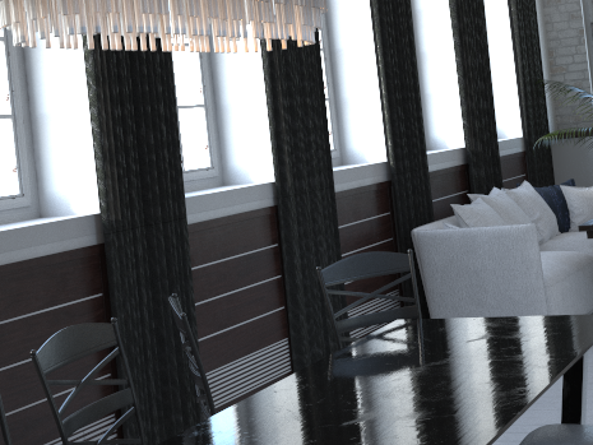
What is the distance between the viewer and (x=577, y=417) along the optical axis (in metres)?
3.73

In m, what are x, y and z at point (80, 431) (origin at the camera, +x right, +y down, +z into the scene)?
(-0.89, 0.86, 4.83)

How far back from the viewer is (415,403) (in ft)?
10.3

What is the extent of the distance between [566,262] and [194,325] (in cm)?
308

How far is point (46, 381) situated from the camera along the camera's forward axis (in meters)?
3.34

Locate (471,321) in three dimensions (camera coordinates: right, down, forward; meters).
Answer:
(0.65, 0.37, 4.26)

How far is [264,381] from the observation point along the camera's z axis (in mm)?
6129

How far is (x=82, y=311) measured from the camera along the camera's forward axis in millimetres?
4864

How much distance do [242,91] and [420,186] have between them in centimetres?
202

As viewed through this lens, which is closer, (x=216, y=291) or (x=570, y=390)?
(x=570, y=390)

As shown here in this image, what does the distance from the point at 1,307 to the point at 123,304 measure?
68 cm

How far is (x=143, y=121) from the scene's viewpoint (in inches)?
204

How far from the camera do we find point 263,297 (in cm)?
616

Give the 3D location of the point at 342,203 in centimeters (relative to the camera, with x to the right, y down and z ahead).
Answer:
(29, -12, 705)

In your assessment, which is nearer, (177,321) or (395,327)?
(177,321)

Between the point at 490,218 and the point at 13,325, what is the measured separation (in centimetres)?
412

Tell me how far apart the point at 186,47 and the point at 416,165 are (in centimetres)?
221

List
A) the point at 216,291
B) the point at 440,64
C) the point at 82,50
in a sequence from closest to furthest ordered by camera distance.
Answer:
the point at 82,50, the point at 216,291, the point at 440,64

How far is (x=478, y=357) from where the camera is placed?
363cm

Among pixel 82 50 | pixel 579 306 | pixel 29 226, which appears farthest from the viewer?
pixel 579 306

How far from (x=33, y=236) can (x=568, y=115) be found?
7799 mm

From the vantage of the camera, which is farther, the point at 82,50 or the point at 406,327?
the point at 82,50

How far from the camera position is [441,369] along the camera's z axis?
11.6ft
